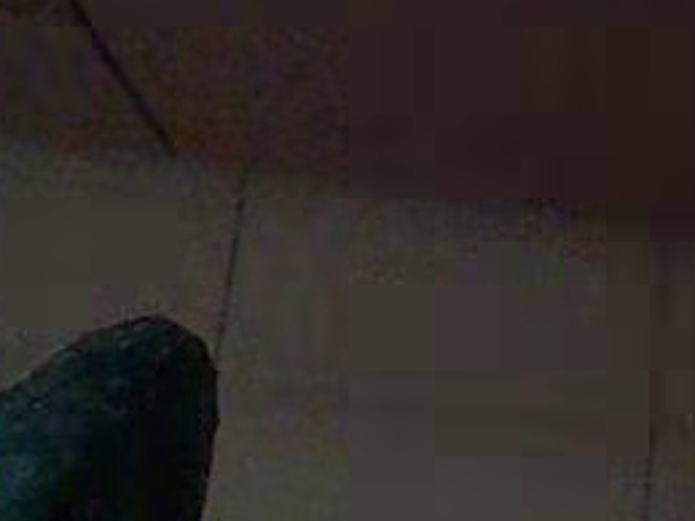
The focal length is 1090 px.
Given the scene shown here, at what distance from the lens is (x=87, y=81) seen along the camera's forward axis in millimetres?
644

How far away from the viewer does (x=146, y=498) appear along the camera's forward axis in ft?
0.27

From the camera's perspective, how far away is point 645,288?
707 millimetres

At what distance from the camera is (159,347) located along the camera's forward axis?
0.09 meters

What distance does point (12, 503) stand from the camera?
0.07m

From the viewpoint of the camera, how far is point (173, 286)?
0.75 metres

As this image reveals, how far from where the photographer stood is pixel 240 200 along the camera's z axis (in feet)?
2.52
